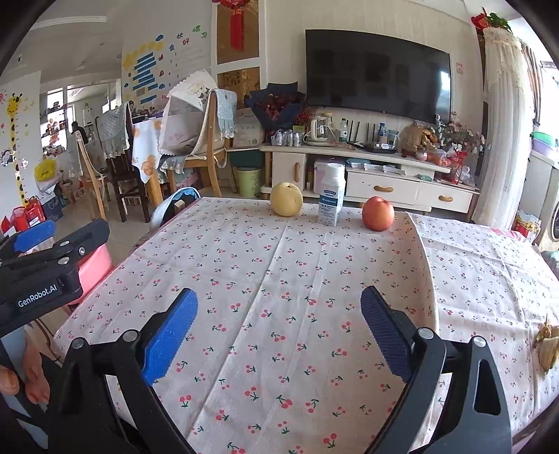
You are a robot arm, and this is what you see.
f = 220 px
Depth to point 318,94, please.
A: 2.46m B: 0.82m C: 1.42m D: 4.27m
C: 1.42m

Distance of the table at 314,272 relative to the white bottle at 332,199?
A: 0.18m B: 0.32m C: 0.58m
A: 0.18m

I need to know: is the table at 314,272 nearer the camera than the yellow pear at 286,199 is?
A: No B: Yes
B: Yes

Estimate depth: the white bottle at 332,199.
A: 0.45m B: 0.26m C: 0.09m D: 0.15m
A: 0.45m

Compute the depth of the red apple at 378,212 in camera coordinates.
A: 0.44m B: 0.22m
A: 0.44m

